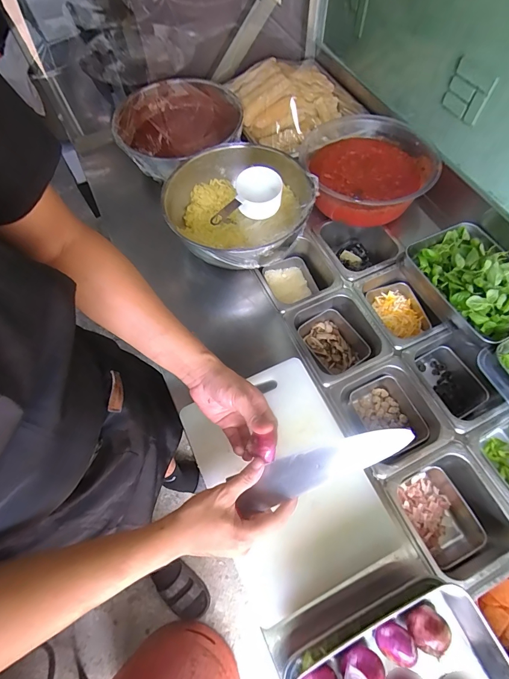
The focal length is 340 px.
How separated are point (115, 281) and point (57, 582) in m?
0.325

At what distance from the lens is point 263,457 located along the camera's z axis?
0.436m

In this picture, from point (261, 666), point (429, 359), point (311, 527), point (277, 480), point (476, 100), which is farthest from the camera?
point (476, 100)

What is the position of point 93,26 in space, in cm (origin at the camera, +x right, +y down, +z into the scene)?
(-56.1, -109.0, 119.7)

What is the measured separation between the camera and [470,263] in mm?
693

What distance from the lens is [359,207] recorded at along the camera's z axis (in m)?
0.725

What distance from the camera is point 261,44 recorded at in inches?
40.18

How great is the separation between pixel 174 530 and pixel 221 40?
1306mm

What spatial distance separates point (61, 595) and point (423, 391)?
59.9 cm

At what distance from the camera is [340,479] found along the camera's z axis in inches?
22.32

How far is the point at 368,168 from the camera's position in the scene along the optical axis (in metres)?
0.822

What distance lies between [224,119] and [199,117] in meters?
0.078

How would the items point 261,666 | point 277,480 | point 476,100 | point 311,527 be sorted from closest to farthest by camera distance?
point 277,480, point 311,527, point 261,666, point 476,100

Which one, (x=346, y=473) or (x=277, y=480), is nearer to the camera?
(x=277, y=480)

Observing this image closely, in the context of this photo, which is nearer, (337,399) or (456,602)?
(456,602)

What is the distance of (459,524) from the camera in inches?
23.69

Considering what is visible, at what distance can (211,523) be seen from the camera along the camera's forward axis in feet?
1.307

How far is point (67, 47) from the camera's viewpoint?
1.291 metres

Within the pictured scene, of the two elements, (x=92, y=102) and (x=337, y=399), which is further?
(x=92, y=102)

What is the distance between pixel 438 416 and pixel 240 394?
14.78 inches

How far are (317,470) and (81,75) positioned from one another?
165.7cm

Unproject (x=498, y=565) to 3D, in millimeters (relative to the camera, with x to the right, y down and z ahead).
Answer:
(363, 336, 506)

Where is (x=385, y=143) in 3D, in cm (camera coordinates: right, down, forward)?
(32.9, -49.0, 85.2)
